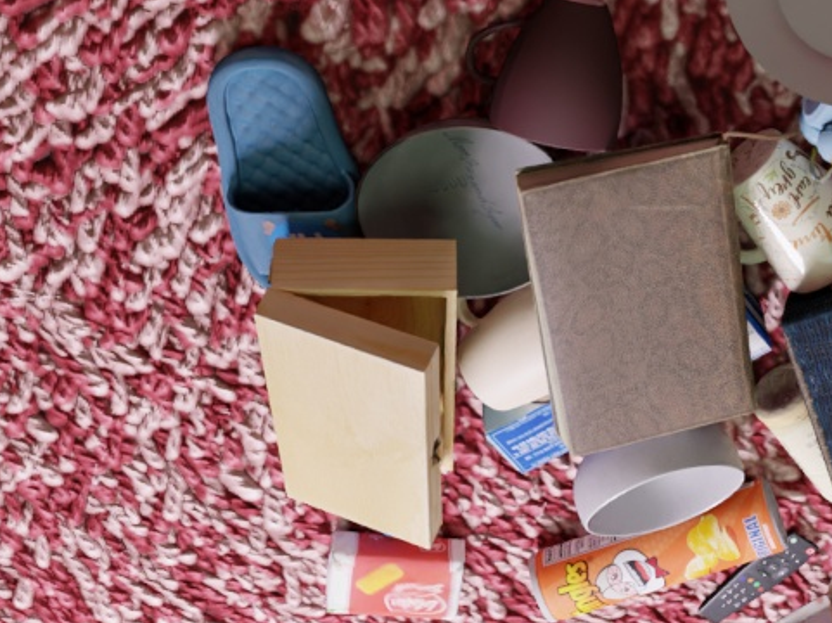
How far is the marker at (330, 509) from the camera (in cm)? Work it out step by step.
Edges: (286, 471), (386, 532)
True size across the line of sight ≈ 9.5 cm
Size in the image = √((386 - 286)² + (532 - 471)²) = 117 px
Focal length ≈ 1590 px
Depth = focal length × true size / size in the image = 1590 × 9.5 / 117 = 129.1 cm
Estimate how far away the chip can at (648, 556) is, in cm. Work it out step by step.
Edges: (532, 592), (778, 513)
True size across the line of sight ≈ 21.7 cm
Size in the image = √((778 - 532)² + (592 - 513)²) = 258 px
Depth = focal length × true size / size in the image = 1590 × 21.7 / 258 = 133.7 cm
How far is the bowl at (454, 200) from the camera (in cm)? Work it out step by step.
Edges: (373, 163), (551, 162)
True size across the line of sight ≈ 12.3 cm
Size in the image = √((551 - 373)² + (163 - 162)²) = 178 px
Depth = focal length × true size / size in the image = 1590 × 12.3 / 178 = 109.9 cm
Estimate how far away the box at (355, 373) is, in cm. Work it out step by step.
Edges: (361, 238), (355, 524)
True size across the line of sight ≈ 20.3 cm
Size in the image = √((361 - 355)² + (524 - 238)²) = 286 px
Depth = focal length × true size / size in the image = 1590 × 20.3 / 286 = 112.9 cm
